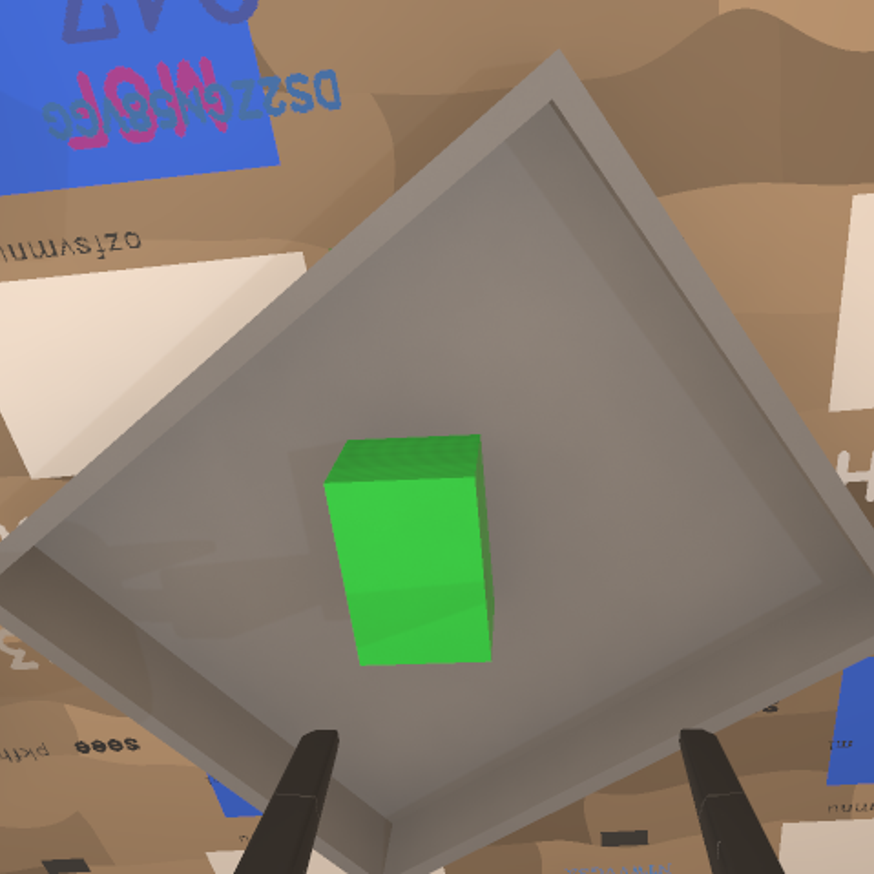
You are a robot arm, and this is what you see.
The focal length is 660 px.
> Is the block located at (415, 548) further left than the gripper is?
Yes.
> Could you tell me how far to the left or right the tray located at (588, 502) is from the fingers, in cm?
2.5 cm to the right.
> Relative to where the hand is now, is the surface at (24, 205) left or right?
Left.
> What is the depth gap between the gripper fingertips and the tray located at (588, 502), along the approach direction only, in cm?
8.5 cm.
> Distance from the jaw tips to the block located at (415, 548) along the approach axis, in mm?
60 mm.
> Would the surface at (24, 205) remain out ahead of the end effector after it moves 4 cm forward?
Yes.
